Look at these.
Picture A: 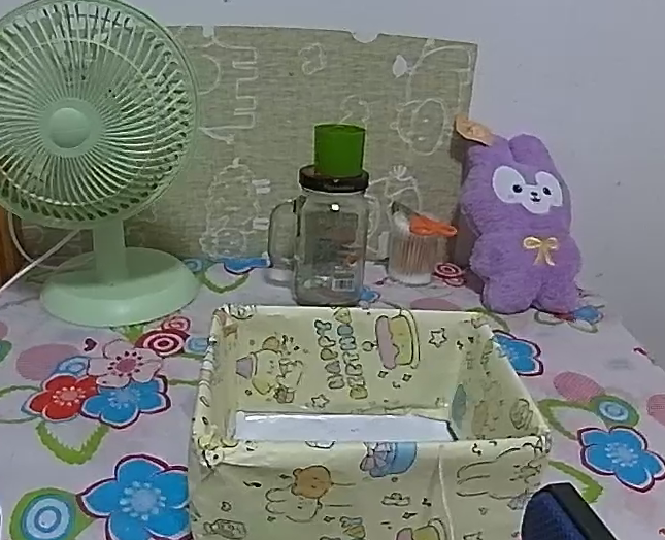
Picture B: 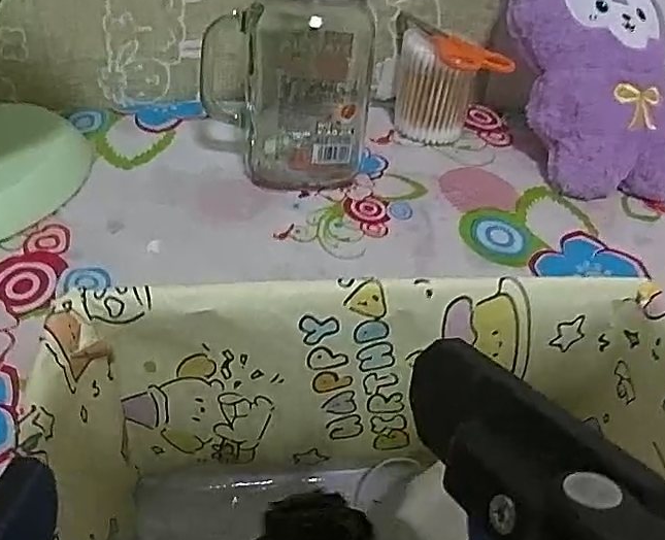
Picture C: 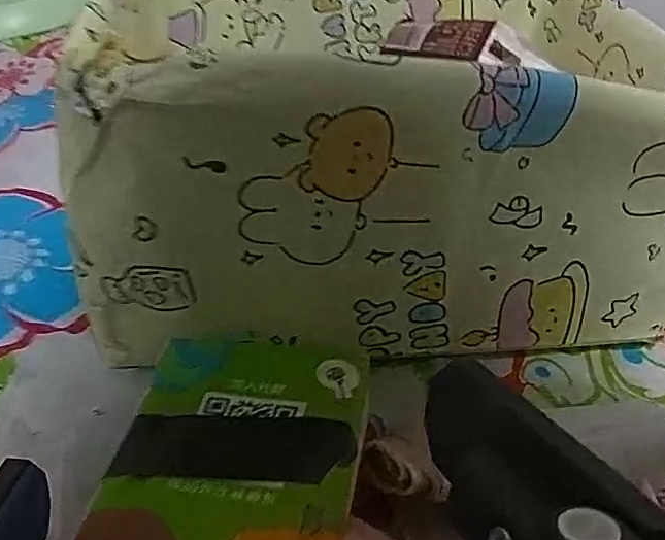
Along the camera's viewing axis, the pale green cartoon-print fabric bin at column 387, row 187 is 0.142 m out.
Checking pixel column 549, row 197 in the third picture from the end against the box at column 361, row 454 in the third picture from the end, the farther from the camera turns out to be pixel column 549, row 197 in the third picture from the end.
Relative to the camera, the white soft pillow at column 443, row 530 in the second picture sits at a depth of 0.172 m.
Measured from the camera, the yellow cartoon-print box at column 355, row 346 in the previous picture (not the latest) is 0.187 m away.
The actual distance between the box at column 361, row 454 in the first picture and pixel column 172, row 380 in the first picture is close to 0.259 m.
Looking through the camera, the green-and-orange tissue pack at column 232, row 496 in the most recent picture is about 0.117 m away.
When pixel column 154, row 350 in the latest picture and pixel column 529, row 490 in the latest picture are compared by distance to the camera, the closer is pixel column 529, row 490 in the latest picture.
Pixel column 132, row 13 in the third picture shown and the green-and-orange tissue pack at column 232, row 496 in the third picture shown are 0.146 m apart.
